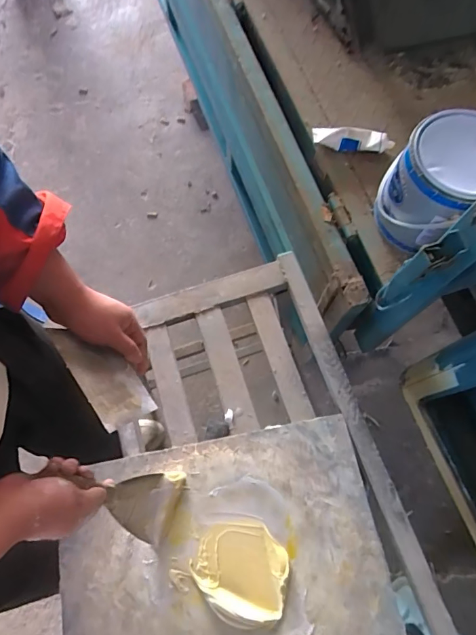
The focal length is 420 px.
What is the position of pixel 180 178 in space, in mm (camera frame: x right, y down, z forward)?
(-231, -558, 1694)

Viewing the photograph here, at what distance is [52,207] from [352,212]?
0.522 m

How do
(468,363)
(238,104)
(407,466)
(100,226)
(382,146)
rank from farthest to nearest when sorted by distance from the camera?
(100,226) → (407,466) → (238,104) → (382,146) → (468,363)

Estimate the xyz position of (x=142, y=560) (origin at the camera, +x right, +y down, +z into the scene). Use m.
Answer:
(-0.132, 0.335, 0.580)

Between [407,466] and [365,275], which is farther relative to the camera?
[407,466]

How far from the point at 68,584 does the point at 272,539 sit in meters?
0.283

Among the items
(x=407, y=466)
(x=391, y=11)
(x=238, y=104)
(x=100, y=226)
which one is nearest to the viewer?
(x=391, y=11)

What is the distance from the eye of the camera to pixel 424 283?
0.563m

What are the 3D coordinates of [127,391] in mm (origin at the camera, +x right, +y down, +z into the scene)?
(-133, 90, 508)

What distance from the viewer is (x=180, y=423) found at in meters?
0.661

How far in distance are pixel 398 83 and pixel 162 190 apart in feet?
3.364

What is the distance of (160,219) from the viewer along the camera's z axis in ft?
5.338

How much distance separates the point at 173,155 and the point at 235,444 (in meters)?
1.429

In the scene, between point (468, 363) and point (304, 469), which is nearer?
point (304, 469)

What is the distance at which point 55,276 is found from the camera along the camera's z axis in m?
0.478

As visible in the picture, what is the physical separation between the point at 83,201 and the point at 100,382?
1399 millimetres

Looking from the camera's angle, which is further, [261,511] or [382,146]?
[382,146]

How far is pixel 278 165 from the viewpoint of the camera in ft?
2.885

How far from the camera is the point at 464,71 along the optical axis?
0.890m

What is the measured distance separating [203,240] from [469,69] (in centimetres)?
99.9

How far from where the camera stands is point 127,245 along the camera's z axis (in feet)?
5.394

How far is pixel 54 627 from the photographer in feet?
3.781

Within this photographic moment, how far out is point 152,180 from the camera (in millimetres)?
1701
